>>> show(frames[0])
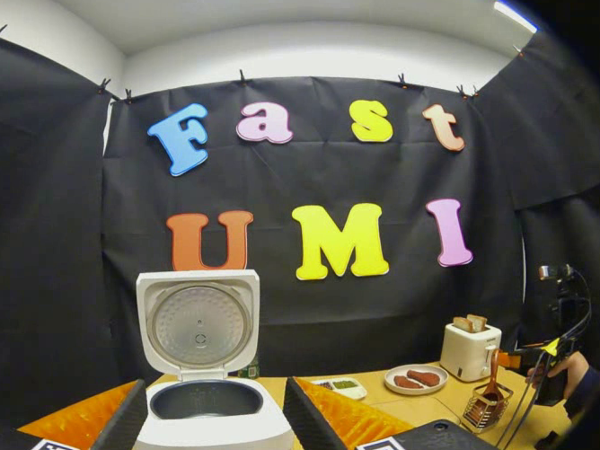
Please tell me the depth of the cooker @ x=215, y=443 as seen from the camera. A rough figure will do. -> 22 centimeters.
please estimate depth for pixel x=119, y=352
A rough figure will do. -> 77 centimeters.
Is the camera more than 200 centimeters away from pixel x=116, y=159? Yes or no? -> No.
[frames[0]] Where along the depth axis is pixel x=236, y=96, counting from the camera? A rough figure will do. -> 108 centimeters.
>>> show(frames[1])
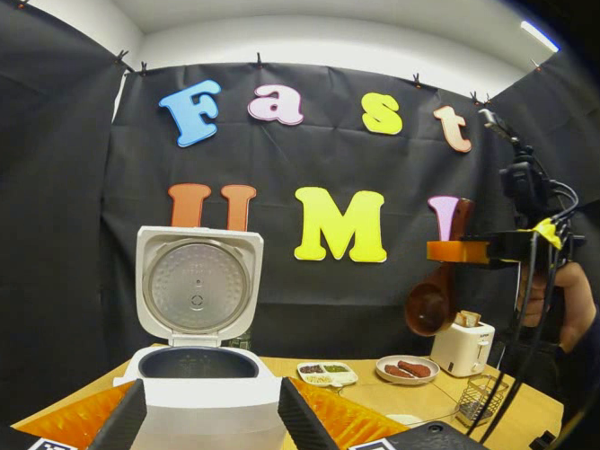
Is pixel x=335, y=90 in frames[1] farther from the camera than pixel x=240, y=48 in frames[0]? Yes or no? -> No.
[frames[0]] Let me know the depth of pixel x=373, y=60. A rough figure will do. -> 135 centimeters.
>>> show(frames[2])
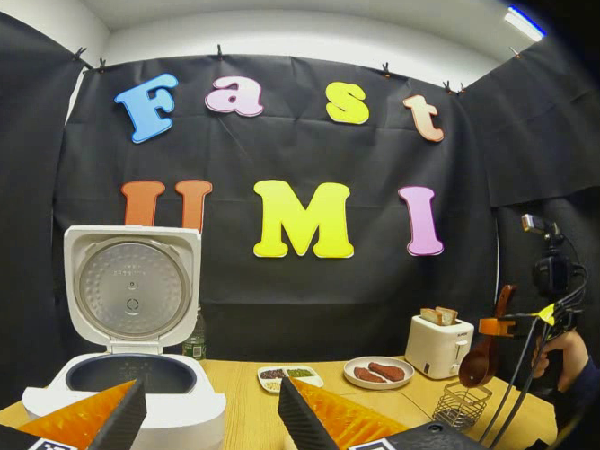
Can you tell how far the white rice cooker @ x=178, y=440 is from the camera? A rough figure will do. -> 17 centimeters.
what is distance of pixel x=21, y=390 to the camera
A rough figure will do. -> 40 centimeters.
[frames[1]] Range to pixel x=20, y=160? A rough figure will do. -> 51 centimeters.
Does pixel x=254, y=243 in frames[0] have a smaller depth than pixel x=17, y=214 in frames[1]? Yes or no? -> No.
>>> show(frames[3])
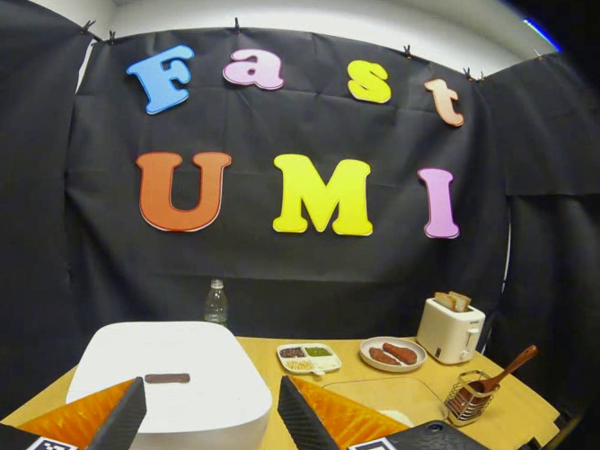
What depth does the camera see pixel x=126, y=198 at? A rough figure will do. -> 77 centimeters.
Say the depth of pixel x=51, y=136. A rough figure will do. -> 61 centimeters.
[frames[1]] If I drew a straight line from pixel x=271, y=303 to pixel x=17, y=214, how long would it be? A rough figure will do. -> 85 centimeters.
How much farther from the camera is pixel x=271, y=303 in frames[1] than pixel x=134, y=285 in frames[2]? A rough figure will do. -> 50 centimeters.
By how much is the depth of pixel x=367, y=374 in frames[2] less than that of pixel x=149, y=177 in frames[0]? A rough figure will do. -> 34 centimeters.
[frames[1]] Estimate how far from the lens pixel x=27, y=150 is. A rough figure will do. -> 53 centimeters.
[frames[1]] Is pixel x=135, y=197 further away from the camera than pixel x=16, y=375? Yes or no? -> Yes.
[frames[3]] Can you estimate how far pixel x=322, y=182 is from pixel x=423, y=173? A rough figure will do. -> 40 centimeters.
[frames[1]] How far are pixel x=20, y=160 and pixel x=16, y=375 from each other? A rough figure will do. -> 74 centimeters.
